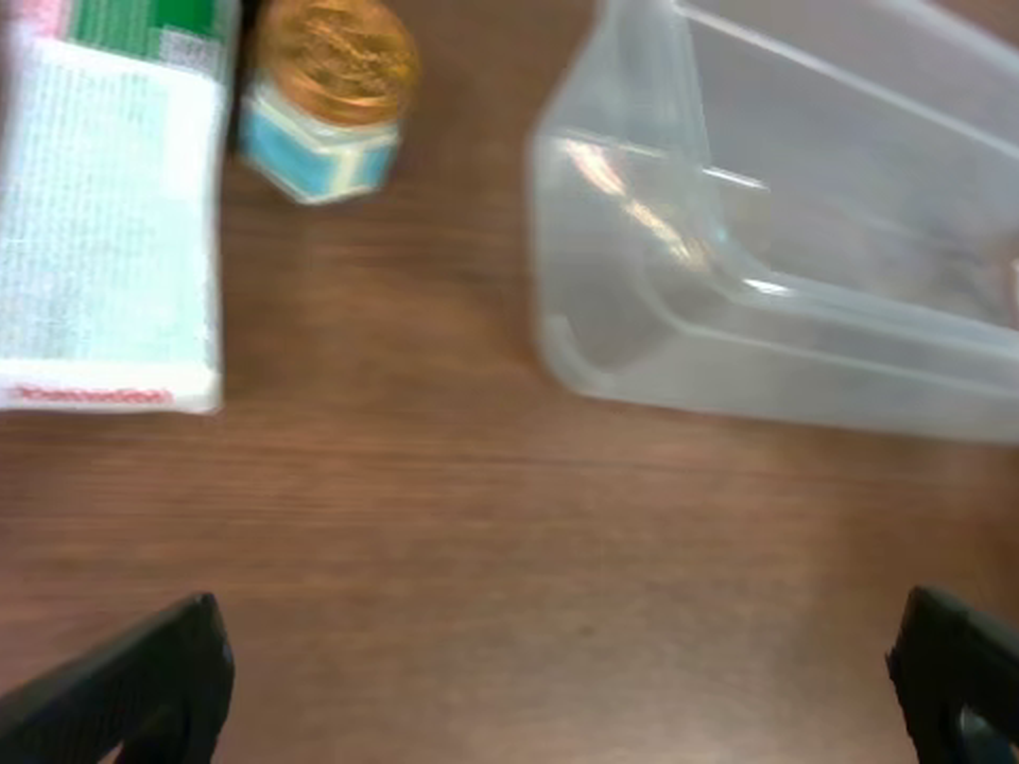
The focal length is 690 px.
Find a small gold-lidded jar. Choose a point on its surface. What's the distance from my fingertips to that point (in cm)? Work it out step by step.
Where the fingertips would meet: at (561, 627), depth ~ 9.5 cm
Small gold-lidded jar: at (338, 64), depth ~ 17.7 cm
Forward = object depth - fingertip depth = 17.7 - 9.5 = 8.2 cm
Right of the fingertips ~ -5.8 cm
Down from the fingertips ~ -11.6 cm
Distance = sqrt(forward**2 + right**2 + down**2) = sqrt(8.2**2 + (-5.8)**2 + (-11.6)**2) = 15.3 cm
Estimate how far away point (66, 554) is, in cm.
15.8
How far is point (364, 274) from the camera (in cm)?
21.7
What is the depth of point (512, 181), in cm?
25.9
